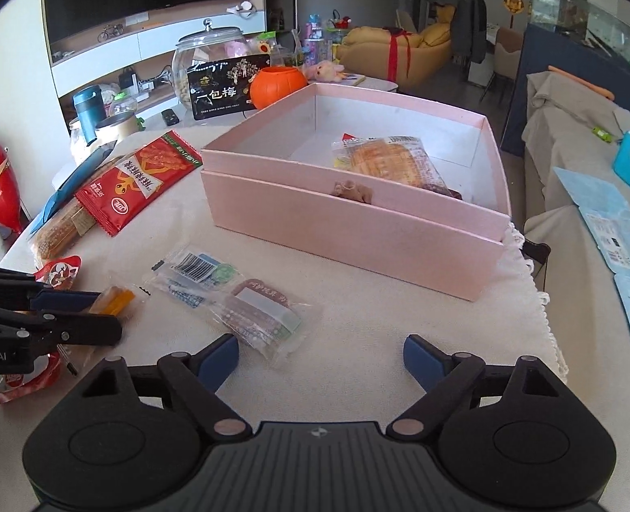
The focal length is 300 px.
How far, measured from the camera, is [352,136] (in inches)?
12.34

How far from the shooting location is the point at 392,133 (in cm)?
30.9

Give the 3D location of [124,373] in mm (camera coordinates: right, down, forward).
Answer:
(-53, 32, 67)

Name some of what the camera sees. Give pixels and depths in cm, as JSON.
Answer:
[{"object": "barcode", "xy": [195, 267], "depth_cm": 19.7}, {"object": "open pink box", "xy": [355, 237], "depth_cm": 17.8}, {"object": "wrapped bread", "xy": [388, 159], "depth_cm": 21.7}]

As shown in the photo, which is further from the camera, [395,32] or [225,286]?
[395,32]

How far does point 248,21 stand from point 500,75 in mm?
2339

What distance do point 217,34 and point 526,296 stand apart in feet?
3.19

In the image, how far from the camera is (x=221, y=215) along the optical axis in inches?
8.50

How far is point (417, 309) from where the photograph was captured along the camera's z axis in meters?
0.17

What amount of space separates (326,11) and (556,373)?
12.963 ft

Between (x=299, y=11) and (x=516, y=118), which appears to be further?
(x=299, y=11)

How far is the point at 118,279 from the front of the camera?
0.19 meters

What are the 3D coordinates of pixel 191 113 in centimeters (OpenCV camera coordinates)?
(-38.1, -44.3, 80.7)

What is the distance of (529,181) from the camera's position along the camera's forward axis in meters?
1.07

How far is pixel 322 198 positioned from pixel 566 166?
84.3 centimetres

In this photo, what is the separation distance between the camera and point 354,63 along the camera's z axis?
1.57 meters

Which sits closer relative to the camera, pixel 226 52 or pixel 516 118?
pixel 226 52

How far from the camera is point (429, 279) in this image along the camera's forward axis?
6.90 inches
